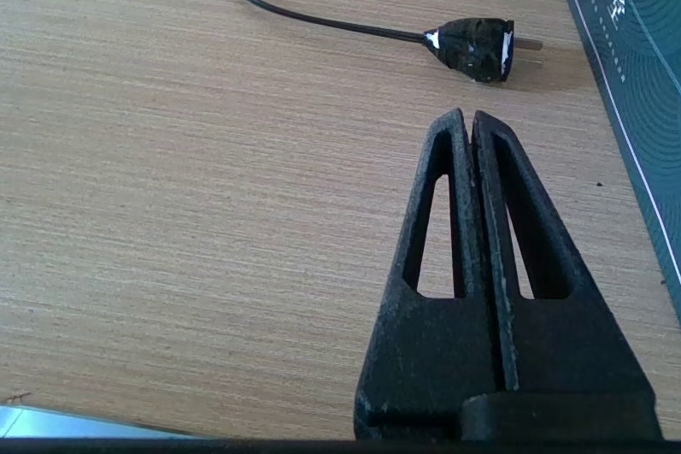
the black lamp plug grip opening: 1.5 in
